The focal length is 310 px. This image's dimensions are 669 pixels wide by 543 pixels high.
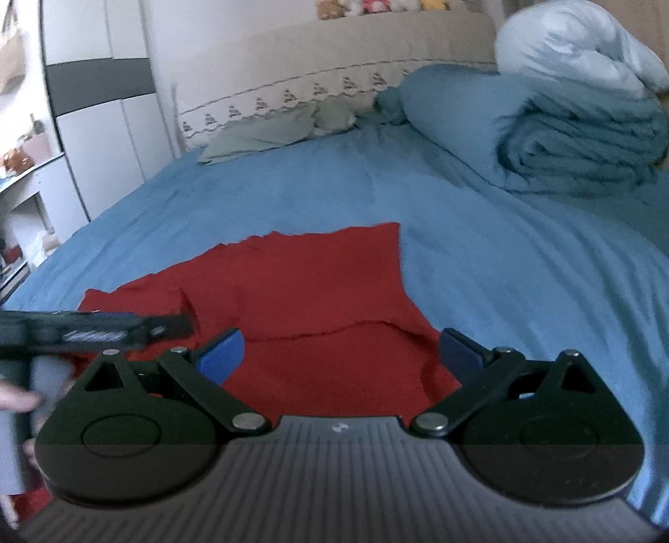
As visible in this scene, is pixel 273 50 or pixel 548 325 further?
pixel 273 50

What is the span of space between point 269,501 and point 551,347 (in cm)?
27.9

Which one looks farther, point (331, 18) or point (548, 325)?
point (331, 18)

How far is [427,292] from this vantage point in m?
0.332

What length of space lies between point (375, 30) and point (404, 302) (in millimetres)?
1525

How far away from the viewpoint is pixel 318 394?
0.240 metres

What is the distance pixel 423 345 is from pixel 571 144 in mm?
471

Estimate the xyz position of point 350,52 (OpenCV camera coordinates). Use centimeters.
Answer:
(5.9, -105.8, 127.0)

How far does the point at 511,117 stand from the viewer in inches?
16.32

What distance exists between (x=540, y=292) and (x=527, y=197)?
0.240 metres

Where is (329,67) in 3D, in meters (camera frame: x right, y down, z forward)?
(-0.044, -0.981, 1.301)

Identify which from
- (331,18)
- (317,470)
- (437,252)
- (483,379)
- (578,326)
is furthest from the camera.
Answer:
(331,18)

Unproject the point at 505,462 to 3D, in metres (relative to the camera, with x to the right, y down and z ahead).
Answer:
(0.030, 0.035, 0.042)

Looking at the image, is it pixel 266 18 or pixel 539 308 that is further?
pixel 266 18

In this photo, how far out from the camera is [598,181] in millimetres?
424

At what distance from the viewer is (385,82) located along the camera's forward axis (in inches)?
51.87

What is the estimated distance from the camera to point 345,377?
0.252m

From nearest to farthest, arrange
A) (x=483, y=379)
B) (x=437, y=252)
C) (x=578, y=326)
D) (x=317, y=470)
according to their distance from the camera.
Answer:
(x=317, y=470) → (x=483, y=379) → (x=578, y=326) → (x=437, y=252)

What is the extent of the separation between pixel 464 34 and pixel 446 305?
5.366 ft

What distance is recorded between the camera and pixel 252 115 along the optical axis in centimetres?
140.2

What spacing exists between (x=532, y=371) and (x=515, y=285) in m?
0.270

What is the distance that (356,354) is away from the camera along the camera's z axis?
274mm

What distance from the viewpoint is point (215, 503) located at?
35mm
